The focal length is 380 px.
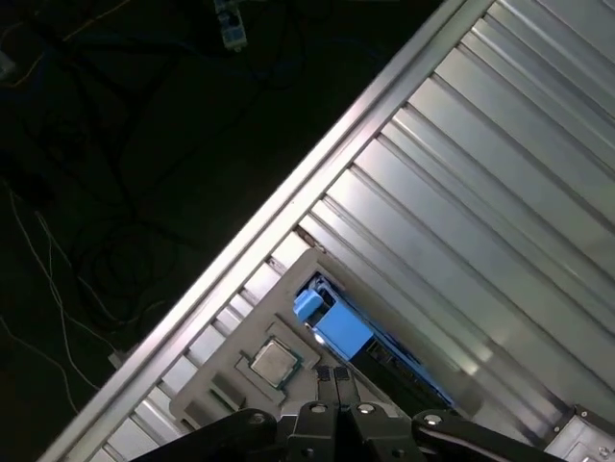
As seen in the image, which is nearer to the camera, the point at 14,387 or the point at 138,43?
the point at 138,43

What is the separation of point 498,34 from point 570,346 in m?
0.31

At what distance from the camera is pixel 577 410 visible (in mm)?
343

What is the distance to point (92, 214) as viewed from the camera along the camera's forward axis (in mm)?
1229

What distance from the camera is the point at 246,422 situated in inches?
4.08

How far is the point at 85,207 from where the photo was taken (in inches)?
48.42

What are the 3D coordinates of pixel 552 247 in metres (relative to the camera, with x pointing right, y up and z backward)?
(0.234, -0.011, -0.360)

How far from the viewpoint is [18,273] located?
1.24 meters

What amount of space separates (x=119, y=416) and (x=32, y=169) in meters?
1.20

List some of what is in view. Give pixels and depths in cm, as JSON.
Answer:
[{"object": "processor chip", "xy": [271, 361], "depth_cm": 34.2}]

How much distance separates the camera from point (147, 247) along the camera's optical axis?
1.22 m

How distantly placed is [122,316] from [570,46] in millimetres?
1284

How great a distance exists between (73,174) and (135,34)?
0.50m

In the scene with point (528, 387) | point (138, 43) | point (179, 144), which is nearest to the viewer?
point (528, 387)

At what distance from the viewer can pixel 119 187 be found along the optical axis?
121.5 cm

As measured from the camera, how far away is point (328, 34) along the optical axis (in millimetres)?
1225

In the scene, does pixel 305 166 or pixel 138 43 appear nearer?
pixel 305 166

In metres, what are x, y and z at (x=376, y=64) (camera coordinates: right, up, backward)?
(0.222, 0.552, -1.221)
